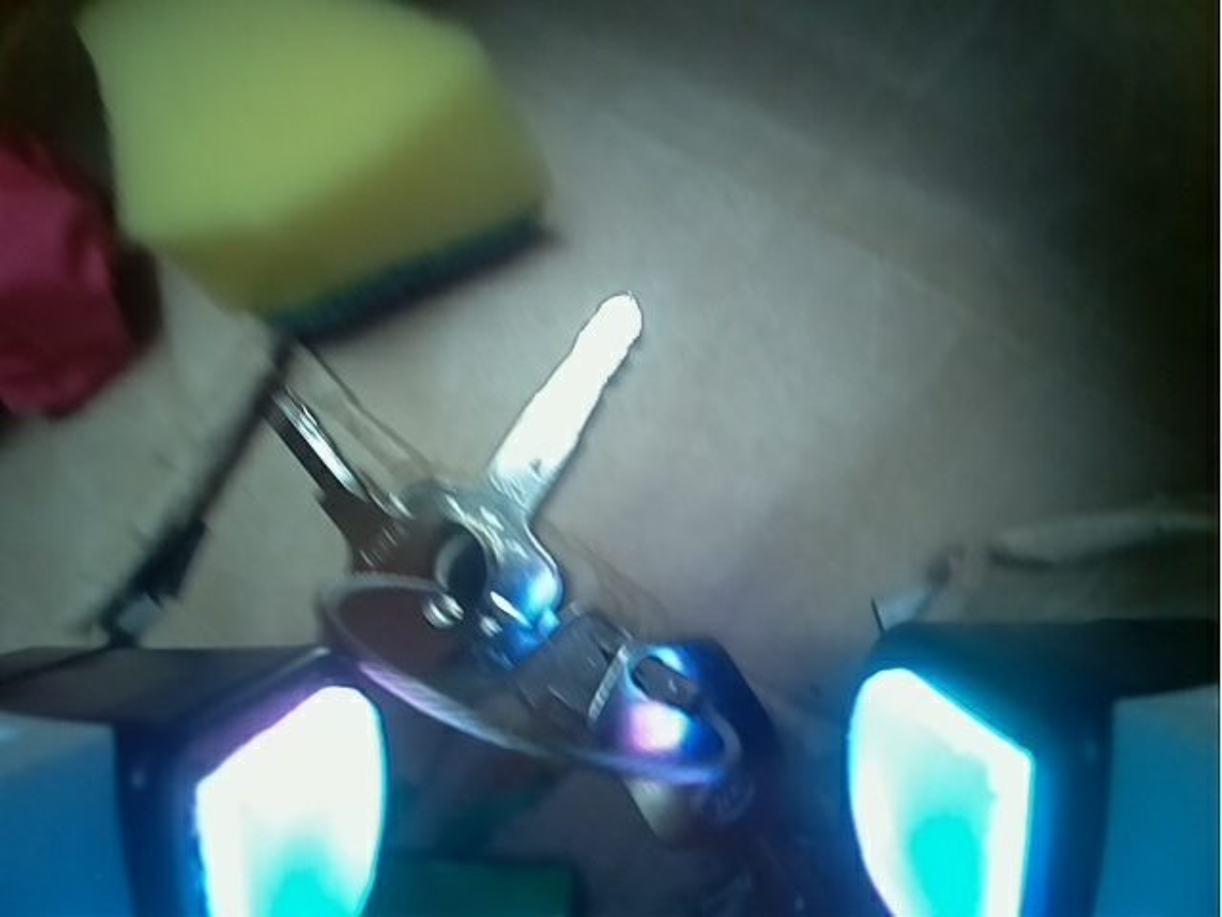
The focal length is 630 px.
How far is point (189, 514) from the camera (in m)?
0.096
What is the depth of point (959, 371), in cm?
9.0
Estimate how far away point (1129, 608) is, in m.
0.085
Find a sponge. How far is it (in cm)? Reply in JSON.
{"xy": [319, 153], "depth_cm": 6.8}
